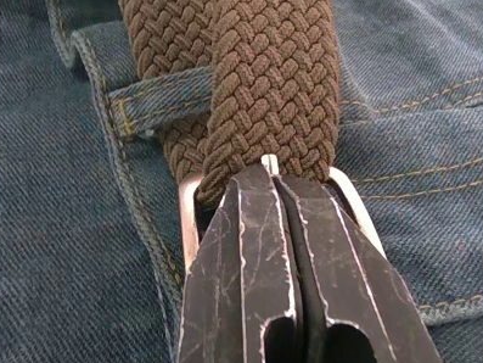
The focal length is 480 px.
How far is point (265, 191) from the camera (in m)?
0.08
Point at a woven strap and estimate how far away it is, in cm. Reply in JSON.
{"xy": [267, 39], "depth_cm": 10.6}
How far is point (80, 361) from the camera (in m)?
0.10
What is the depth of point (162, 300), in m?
0.10
